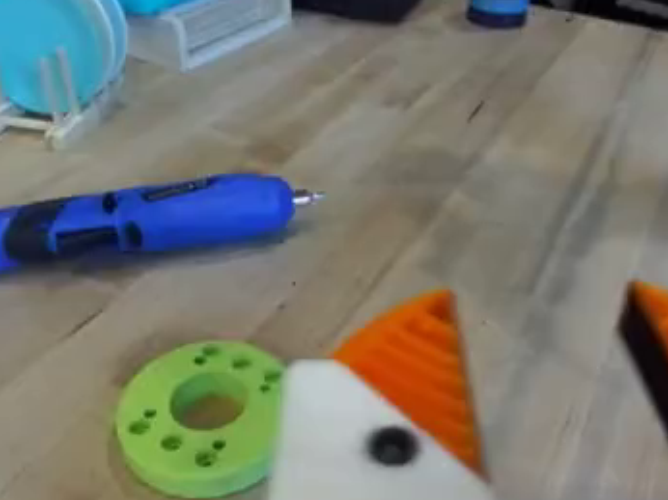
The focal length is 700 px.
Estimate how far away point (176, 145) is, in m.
0.584
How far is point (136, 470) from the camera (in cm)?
32.6
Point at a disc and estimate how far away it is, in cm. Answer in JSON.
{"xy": [203, 417], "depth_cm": 35.8}
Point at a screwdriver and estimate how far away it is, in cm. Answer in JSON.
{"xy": [132, 222], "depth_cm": 43.9}
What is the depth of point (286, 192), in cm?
47.3
